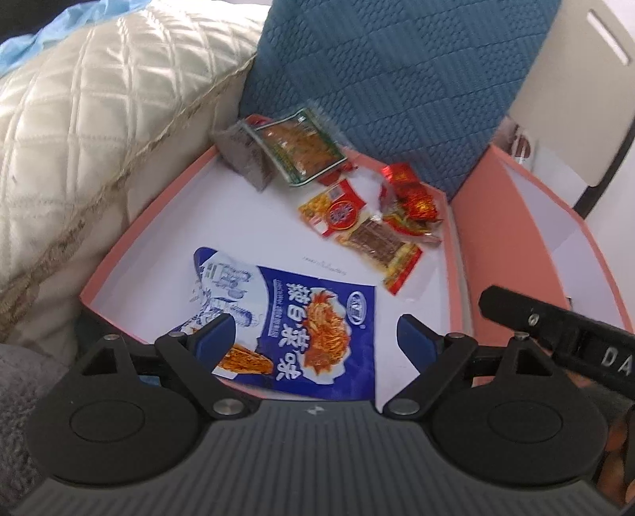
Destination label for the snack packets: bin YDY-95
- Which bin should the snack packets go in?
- Bin YDY-95
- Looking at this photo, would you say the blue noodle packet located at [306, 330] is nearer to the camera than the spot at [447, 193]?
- Yes.
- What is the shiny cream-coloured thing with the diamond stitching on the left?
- It looks like a quilted cushion or padded bedding with a satiny cover.
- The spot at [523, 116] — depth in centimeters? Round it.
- Around 36 centimetres.
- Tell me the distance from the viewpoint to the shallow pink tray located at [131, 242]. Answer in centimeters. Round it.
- Around 22 centimetres.
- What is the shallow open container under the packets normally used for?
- Holding or packaging items
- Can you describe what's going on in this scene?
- A black gripper reaches over an open pink box with a white inside, which holds a large blue food packet and several smaller snack packets. Around it are shiny cream quilted fabric, a blue textured fabric and another pink box part on the right.
